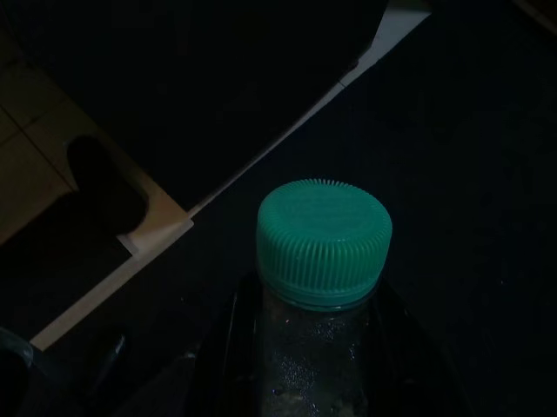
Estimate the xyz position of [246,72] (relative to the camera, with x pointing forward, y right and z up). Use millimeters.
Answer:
(463, -41, 173)

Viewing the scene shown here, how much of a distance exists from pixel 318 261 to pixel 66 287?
0.72m

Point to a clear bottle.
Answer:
(313, 364)

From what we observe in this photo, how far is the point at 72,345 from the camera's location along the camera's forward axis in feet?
2.05

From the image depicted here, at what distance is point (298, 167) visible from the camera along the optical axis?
0.72 m

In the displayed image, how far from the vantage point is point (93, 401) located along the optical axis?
1.996 ft

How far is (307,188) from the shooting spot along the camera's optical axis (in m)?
0.08

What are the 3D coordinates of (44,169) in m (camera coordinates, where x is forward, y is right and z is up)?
(0.709, -0.470, 0.069)

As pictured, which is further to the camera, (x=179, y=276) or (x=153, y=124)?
(x=179, y=276)

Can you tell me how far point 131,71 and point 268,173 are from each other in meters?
0.41

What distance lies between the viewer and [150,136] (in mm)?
405

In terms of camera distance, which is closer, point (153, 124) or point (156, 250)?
point (153, 124)

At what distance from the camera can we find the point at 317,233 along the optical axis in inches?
2.62

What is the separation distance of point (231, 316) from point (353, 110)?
73.4 cm

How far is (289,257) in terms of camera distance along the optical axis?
0.07 m

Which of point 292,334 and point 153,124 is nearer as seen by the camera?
point 292,334

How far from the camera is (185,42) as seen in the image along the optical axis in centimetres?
34.7

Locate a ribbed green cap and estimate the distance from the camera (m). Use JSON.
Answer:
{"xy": [324, 241], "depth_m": 0.065}

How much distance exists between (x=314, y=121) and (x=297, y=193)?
693mm
